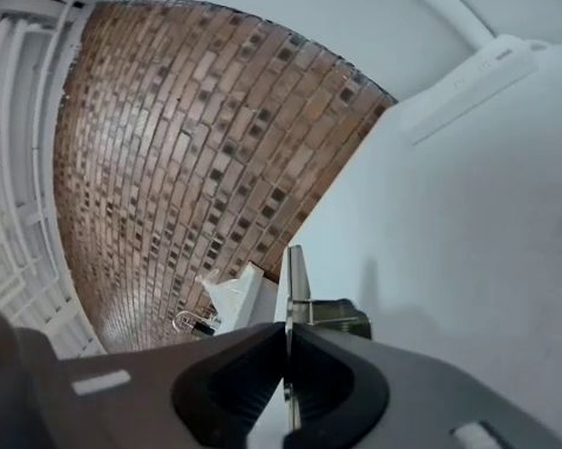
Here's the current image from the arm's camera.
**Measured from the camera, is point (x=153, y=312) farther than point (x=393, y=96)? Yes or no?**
yes

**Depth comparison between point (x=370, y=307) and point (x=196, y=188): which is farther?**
point (x=196, y=188)

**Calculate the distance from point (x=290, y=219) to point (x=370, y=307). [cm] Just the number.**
53.0

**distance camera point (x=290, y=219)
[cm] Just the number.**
67.6

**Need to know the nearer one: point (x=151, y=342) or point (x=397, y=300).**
point (x=397, y=300)

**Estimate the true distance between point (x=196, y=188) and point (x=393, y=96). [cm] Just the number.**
78.2

